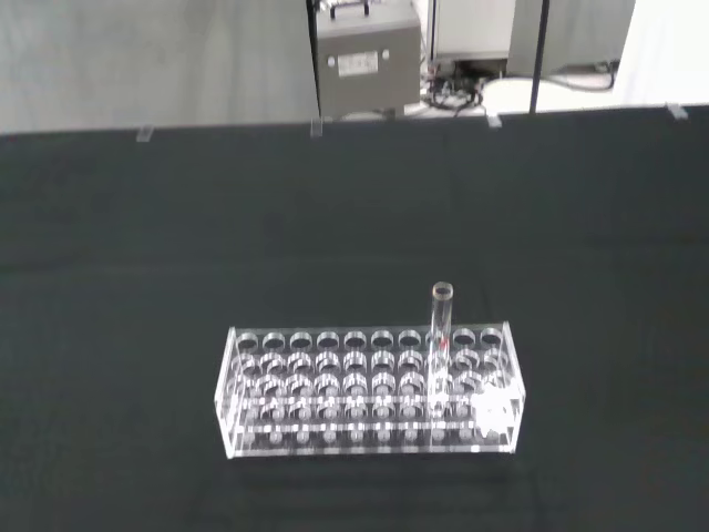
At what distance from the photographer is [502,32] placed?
2589 mm

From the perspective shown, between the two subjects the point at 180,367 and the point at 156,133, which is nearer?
the point at 180,367

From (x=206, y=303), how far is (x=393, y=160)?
36.4 cm

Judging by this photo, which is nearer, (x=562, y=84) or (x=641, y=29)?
(x=641, y=29)

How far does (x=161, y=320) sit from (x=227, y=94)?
4.044ft

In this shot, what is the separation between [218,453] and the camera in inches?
23.26

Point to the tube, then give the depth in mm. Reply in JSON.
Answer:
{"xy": [441, 331], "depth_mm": 542}

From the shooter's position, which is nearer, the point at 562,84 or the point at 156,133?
the point at 156,133

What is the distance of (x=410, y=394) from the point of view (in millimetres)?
558

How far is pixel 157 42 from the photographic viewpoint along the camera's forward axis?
1.718 metres

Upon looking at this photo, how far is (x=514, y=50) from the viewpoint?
2.582 meters

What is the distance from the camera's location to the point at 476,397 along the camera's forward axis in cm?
54.8

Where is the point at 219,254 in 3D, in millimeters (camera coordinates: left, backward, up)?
(164, -806, 15)

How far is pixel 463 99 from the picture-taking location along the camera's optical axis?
8.570 feet

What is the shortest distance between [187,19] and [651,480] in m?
1.538

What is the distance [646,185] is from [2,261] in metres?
0.807

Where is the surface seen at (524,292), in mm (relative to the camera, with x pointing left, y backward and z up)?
(-182, -740, -27)

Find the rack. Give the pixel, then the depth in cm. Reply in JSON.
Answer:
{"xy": [369, 390], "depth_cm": 56.6}

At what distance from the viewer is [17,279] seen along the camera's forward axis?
78.0 cm
